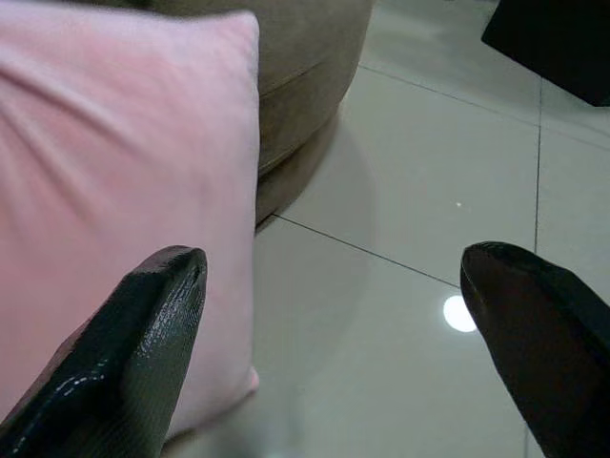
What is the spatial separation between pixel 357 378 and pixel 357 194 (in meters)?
0.38

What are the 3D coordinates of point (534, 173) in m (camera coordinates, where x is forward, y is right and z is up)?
(0.914, 0.550, 0.119)

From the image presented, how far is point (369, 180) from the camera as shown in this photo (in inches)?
33.88

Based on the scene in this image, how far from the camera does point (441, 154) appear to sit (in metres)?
0.92

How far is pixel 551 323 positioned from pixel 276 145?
0.48m

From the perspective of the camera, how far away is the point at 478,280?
0.10 m

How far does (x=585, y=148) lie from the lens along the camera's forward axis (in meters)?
0.98

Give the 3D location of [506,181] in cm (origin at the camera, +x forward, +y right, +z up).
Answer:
(89.2, 47.3, 9.7)

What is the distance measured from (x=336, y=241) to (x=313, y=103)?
0.32m

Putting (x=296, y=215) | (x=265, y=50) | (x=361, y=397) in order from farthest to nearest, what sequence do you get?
(x=296, y=215) > (x=361, y=397) > (x=265, y=50)

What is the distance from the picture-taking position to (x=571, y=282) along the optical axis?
2.90 inches

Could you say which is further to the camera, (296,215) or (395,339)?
(296,215)

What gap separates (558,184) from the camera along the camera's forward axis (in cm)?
90.3

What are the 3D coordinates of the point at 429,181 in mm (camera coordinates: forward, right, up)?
(872, 287, 94)

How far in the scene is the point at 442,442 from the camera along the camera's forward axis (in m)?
0.58

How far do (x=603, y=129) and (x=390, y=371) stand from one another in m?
0.91

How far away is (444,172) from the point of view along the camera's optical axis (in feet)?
2.92

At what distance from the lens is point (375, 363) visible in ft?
2.08

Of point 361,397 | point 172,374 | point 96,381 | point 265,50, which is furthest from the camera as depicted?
point 361,397

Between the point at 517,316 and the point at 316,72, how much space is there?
0.46 metres

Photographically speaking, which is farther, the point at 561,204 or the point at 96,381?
the point at 561,204

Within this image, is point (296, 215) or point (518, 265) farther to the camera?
point (296, 215)

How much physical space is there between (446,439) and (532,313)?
24.19 inches
